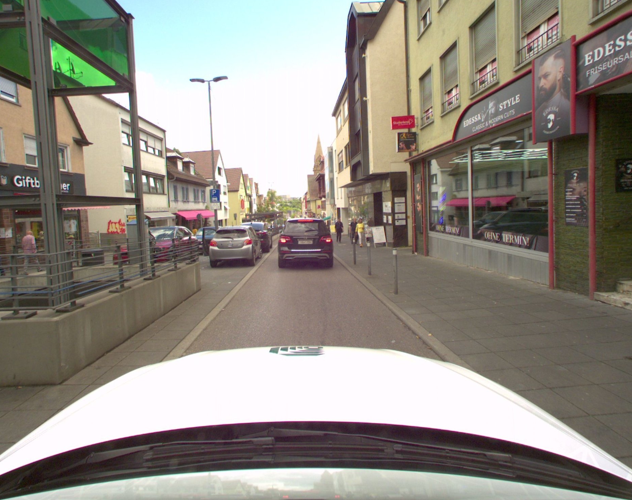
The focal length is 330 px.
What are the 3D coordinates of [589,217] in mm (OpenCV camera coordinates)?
(4223, -518, 5444)

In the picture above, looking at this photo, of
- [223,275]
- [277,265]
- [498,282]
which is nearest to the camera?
[498,282]

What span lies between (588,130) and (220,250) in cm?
988

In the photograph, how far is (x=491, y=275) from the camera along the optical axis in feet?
25.9

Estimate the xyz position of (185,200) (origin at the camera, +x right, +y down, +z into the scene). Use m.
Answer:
(-14.53, -5.42, 34.90)

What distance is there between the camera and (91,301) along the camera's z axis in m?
3.73

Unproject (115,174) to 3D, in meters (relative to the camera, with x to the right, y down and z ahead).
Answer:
(-14.30, -5.22, 21.94)

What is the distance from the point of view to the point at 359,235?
1894cm

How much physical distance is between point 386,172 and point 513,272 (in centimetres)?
948

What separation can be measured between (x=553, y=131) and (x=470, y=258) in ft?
14.1

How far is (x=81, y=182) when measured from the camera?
17662mm

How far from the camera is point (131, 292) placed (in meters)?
4.45

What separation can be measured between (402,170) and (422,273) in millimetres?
8475

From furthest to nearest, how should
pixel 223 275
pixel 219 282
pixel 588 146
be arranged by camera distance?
pixel 223 275
pixel 219 282
pixel 588 146

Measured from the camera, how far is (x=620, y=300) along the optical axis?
201 inches

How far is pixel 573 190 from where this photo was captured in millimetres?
5815

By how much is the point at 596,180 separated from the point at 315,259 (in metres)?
7.33

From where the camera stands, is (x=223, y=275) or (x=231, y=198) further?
(x=231, y=198)

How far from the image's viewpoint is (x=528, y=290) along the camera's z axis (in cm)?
635

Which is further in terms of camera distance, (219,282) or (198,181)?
(198,181)

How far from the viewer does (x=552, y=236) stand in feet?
20.6

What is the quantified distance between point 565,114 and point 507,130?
80.9 inches

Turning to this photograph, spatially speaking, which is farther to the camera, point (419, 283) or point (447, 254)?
point (447, 254)
